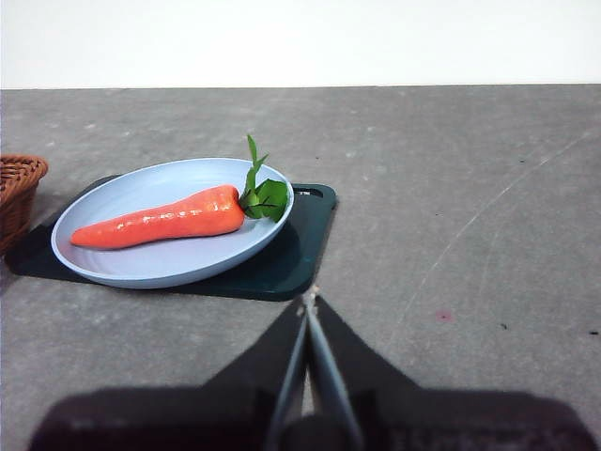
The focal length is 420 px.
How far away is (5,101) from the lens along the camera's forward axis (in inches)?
31.18

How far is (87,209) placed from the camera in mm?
381

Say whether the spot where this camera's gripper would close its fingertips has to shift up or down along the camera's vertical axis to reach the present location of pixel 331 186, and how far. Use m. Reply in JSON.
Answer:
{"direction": "up", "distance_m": 0.069}

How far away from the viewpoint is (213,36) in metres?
0.729

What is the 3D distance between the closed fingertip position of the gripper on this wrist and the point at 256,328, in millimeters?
172

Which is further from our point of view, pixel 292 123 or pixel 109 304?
pixel 292 123

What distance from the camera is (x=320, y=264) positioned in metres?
0.338

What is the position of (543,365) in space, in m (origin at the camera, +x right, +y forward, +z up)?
(0.137, 0.248, -0.082)

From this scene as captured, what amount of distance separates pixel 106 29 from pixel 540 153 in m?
0.729

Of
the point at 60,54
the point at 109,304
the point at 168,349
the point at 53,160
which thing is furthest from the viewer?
the point at 60,54

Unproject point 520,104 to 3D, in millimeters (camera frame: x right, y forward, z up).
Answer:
(299, 599, 168)

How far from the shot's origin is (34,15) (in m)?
0.765

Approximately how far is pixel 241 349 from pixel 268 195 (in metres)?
0.135

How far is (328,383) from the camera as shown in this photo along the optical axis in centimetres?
9.3

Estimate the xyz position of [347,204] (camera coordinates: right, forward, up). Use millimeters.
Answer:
(39, 411, 19)

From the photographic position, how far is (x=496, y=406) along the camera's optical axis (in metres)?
0.055

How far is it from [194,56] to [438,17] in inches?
16.26

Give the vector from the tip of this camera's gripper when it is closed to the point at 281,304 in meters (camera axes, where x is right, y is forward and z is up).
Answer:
(-0.020, 0.180, -0.028)

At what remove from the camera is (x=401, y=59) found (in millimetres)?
693

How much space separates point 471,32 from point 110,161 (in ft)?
1.822

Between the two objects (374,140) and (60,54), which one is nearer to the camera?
(374,140)

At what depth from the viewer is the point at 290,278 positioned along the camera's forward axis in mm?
315

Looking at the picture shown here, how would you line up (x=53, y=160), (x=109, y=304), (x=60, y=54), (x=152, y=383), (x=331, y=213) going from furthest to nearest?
(x=60, y=54) → (x=53, y=160) → (x=331, y=213) → (x=109, y=304) → (x=152, y=383)

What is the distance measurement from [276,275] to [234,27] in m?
0.551

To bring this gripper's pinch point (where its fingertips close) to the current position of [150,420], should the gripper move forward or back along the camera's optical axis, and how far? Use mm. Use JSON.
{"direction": "back", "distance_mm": 71}

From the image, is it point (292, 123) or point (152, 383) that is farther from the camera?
point (292, 123)

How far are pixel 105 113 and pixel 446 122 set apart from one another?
0.531m
